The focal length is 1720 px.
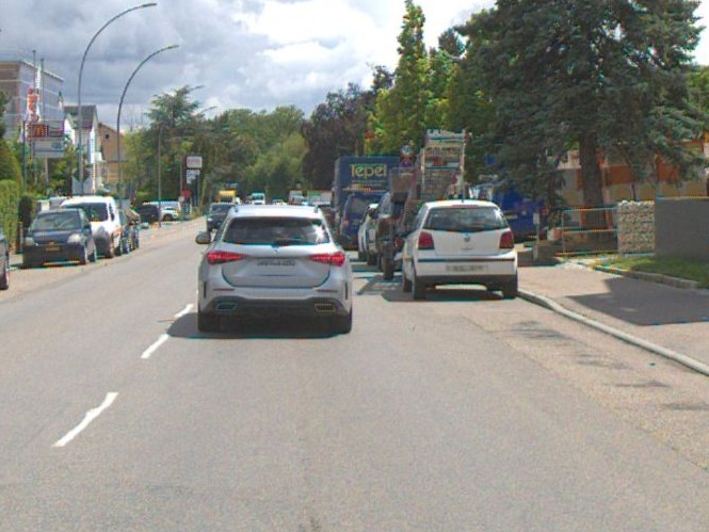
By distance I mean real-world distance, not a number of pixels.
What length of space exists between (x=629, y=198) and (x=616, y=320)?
23.0 meters

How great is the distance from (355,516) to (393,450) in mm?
2252

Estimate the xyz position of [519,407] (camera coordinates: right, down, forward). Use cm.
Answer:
(125, 102, 1315)

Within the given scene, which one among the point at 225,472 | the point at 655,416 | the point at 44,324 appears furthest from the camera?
the point at 44,324

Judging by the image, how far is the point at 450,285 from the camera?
26.8 m

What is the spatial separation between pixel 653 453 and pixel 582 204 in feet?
110

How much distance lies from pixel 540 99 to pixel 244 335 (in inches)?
881

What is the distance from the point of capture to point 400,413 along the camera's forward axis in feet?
42.5

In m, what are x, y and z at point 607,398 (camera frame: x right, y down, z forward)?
(2.00, 0.99, 13.74)

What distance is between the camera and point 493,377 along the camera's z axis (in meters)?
15.4

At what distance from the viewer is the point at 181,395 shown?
13929mm

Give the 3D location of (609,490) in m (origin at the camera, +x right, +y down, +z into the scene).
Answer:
(1.36, 1.15, 9.35)

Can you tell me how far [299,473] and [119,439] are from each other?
73.4 inches

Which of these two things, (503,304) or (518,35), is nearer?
(503,304)

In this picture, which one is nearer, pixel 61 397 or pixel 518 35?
pixel 61 397

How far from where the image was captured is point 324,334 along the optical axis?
67.7 feet

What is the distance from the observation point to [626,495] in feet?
30.2

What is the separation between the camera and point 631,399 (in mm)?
13710

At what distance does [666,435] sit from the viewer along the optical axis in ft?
38.2

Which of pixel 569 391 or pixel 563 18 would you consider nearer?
pixel 569 391

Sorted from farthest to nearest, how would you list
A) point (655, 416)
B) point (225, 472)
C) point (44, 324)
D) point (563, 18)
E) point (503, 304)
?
1. point (563, 18)
2. point (503, 304)
3. point (44, 324)
4. point (655, 416)
5. point (225, 472)

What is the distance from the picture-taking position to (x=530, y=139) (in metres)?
41.2

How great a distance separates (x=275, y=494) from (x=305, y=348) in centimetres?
926
